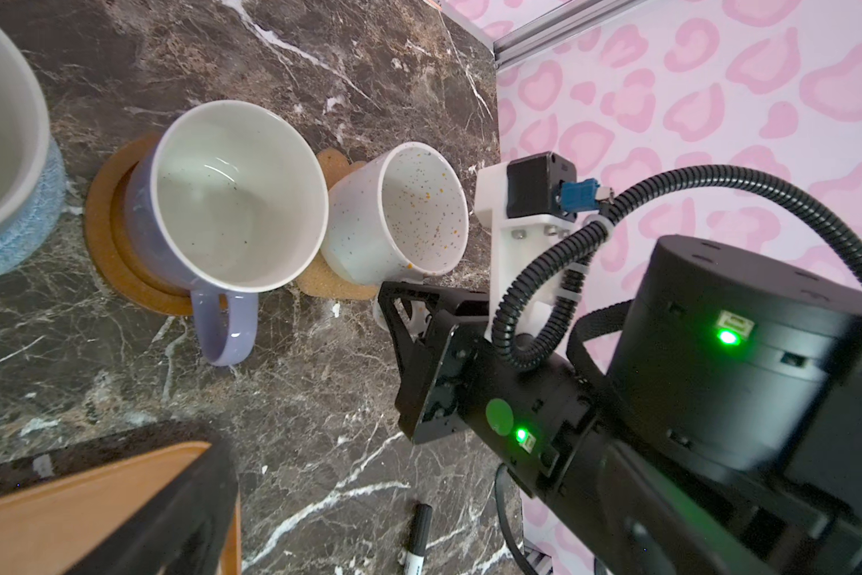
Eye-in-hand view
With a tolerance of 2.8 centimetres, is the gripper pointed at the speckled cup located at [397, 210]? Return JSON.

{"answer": false}

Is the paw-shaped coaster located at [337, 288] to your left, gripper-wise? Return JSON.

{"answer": true}

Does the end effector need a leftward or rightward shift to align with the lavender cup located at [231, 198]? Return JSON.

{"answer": "left"}

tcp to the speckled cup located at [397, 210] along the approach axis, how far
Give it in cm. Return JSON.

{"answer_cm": 25.2}

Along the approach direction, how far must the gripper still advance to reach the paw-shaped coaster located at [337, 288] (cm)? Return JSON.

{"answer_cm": 21.2}

